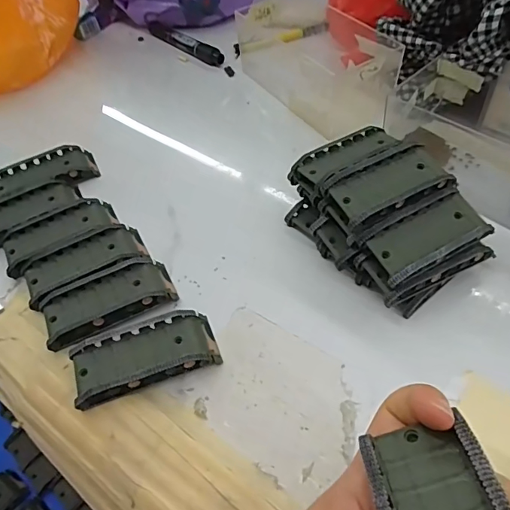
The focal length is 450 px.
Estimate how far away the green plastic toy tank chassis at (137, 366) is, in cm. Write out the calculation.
Edges: (75, 379), (212, 331)
Physical span across the line of sight ≈ 10.1 cm
Span in pixels = √((212 - 75)² + (379 - 331)²) = 145 px
Distance = focal length · physical span / span in pixels = 450 · 10.1 / 145 = 31.3 cm
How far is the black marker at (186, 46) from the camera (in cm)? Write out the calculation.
Edges: (147, 27), (224, 61)
Physical span across the line of sight ≈ 11.0 cm
Span in pixels = √((224 - 147)² + (61 - 27)²) = 84 px
Distance = focal length · physical span / span in pixels = 450 · 11.0 / 84 = 58.9 cm
